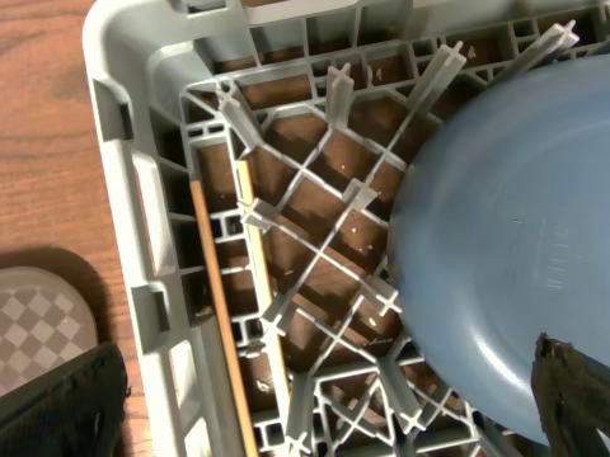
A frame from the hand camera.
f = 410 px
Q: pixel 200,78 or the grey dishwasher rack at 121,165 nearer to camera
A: grey dishwasher rack at 121,165
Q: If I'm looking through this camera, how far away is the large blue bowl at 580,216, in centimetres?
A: 16.7
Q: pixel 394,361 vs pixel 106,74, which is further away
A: pixel 394,361
